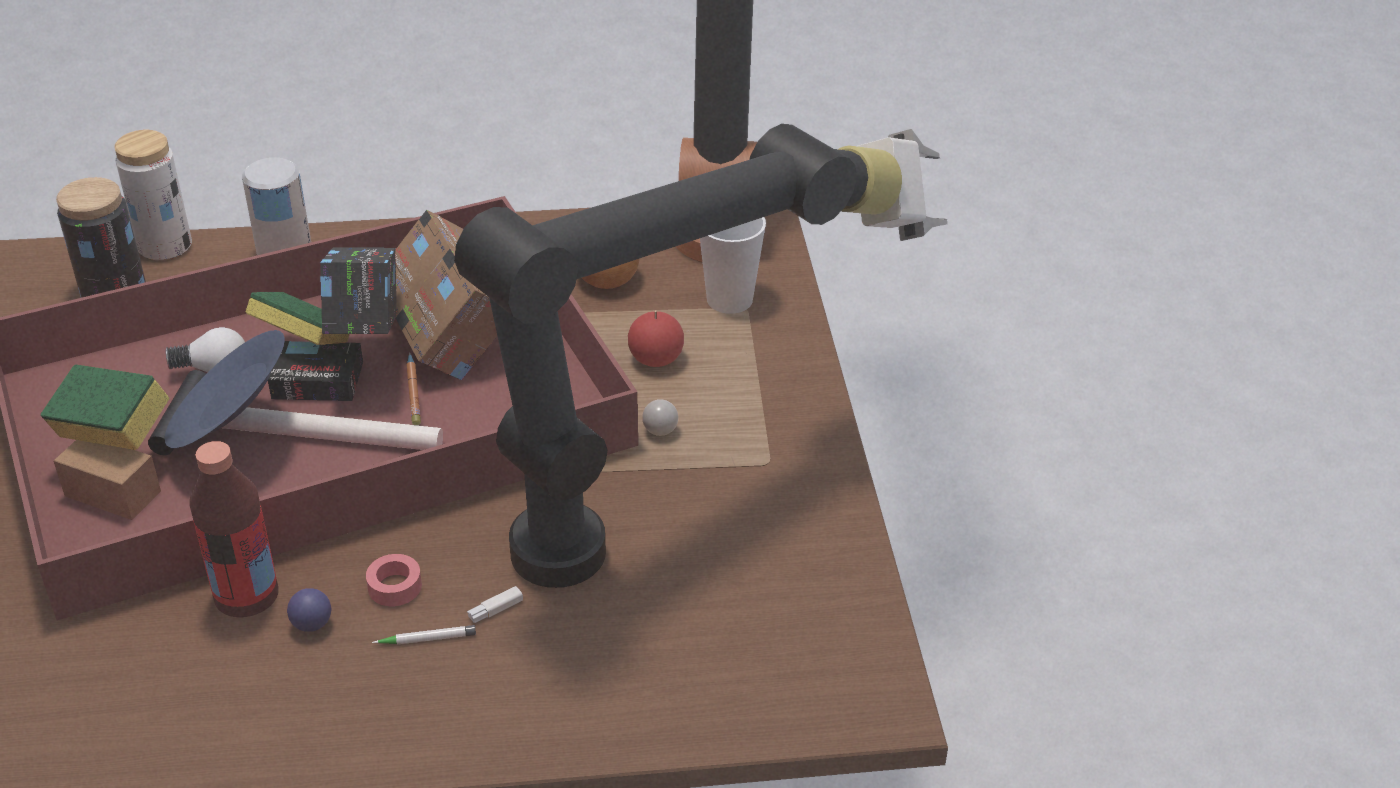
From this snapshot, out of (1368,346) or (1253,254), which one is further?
(1253,254)

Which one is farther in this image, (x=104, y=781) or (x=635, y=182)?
(x=635, y=182)

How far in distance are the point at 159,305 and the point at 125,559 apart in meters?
0.410

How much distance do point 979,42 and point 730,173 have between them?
2893mm

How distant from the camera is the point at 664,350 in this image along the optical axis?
1.862 m

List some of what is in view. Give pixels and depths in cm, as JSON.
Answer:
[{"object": "sponge", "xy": [105, 406], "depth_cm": 168.1}, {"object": "box", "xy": [440, 300], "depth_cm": 183.9}]

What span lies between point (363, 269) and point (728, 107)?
47.7 cm

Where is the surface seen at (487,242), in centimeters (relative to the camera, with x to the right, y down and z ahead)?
(-17.6, -12.5, 139.8)

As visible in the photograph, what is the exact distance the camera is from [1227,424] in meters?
3.157

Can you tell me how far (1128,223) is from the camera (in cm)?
366.1

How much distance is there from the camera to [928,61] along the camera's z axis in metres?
4.197

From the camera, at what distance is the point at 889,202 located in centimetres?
169.1

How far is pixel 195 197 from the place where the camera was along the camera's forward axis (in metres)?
3.701

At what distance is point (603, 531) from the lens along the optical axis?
1.652 metres

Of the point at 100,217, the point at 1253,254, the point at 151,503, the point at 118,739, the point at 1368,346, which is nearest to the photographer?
the point at 118,739

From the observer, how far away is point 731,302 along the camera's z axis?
1961mm

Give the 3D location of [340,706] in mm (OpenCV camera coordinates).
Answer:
(-325, 282, 1524)

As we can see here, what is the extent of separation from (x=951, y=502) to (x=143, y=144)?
157.3 centimetres
